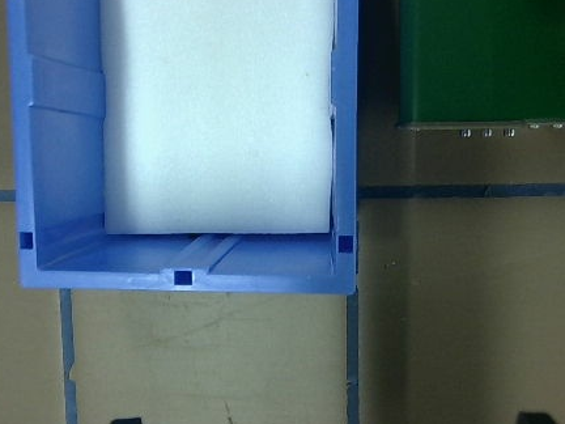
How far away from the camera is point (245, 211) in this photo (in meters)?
0.503

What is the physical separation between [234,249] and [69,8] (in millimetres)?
219

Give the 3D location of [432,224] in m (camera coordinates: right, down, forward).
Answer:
(0.133, 0.011, 0.538)

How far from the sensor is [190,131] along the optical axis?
49.6 cm

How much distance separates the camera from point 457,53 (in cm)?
43.4

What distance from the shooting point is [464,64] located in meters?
0.435

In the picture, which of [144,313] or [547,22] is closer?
[547,22]

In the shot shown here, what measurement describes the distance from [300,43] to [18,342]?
1.282 feet

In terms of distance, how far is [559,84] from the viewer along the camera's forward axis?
429 mm

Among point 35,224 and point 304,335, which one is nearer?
point 35,224

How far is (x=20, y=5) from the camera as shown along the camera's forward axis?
39.3 cm

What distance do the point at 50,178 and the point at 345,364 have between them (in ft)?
1.004

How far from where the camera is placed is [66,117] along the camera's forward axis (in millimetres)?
449

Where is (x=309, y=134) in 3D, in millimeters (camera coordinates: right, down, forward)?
(22, -63, 488)

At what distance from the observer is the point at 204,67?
1.601ft

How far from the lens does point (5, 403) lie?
1.957 ft

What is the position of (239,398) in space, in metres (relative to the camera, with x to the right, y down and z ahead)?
(-0.040, 0.177, 0.573)

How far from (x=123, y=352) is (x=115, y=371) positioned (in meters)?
0.020

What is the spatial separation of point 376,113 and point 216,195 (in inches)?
6.21

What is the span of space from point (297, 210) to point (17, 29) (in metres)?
0.243

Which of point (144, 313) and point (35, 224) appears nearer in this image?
point (35, 224)
